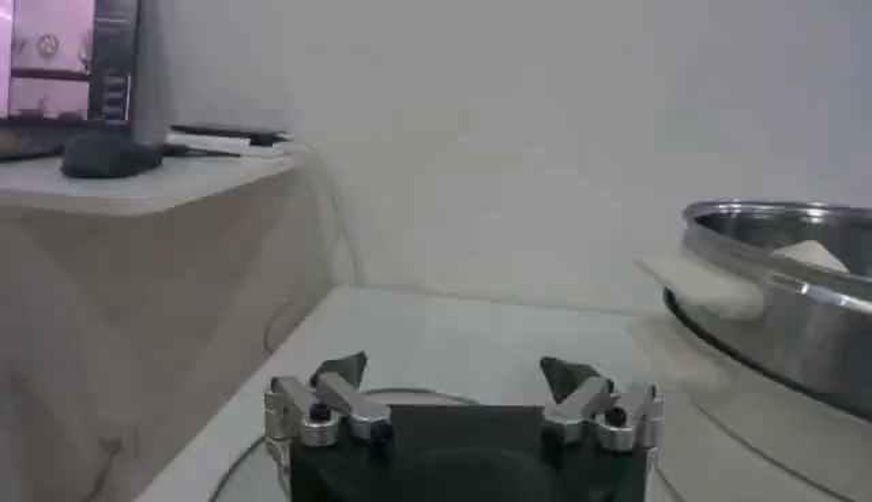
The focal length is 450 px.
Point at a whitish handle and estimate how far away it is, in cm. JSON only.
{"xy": [701, 283], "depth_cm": 29.1}
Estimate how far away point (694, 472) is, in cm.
32.9
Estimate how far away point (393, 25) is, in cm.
62.7
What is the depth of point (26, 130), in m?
0.674
